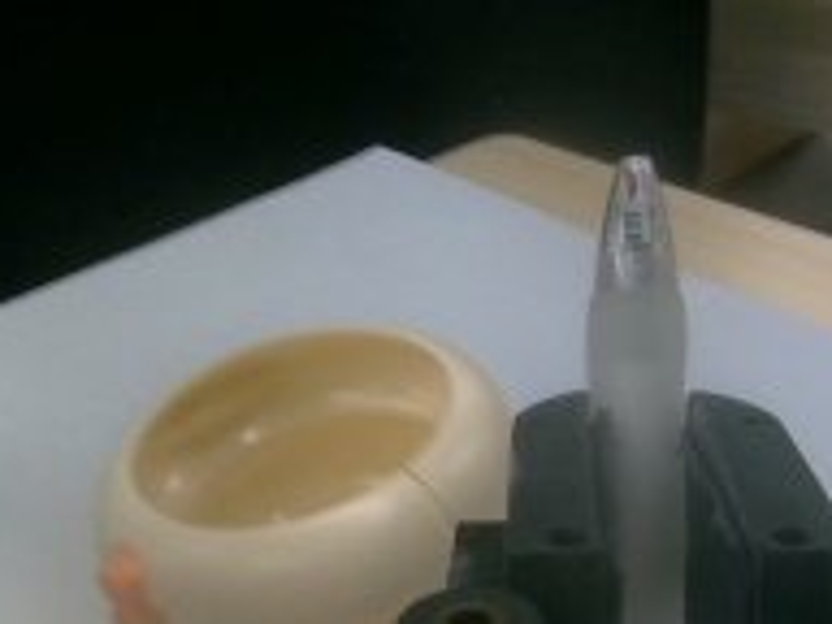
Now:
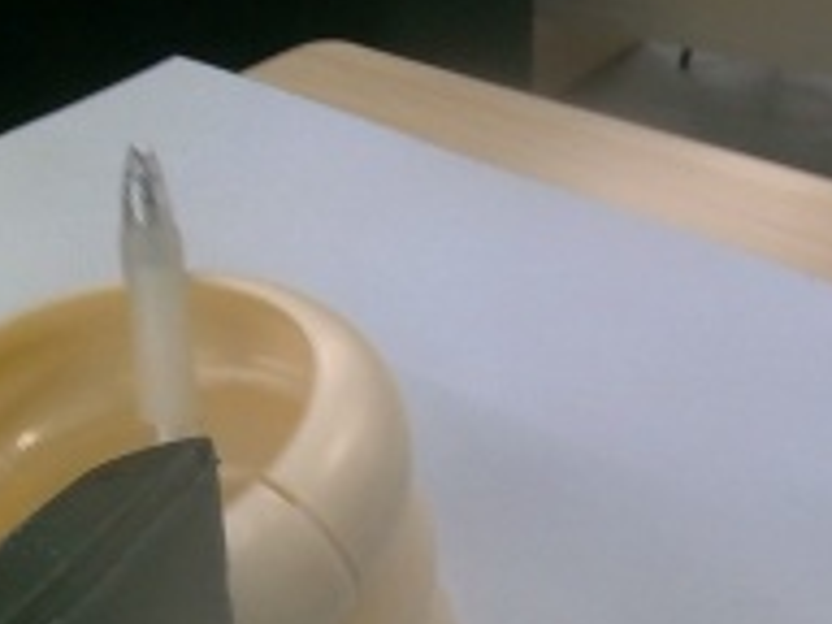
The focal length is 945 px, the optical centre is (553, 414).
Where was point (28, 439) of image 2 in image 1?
[250, 436]
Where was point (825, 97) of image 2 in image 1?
out of view
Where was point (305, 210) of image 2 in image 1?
[472, 281]
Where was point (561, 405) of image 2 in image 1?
hidden
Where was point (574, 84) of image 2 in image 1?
[747, 171]
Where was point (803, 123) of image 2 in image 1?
out of view
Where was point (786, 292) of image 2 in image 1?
out of view
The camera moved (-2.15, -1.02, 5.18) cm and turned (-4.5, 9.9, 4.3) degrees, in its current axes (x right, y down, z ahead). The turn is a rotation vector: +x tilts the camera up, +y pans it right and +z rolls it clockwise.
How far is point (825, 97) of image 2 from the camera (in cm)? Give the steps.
Same point in image 1: out of view, so can't triangulate
Depth ~ 190.8 cm
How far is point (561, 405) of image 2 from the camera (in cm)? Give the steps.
Same point in image 1: hidden, so can't triangulate
Depth ~ 29.9 cm
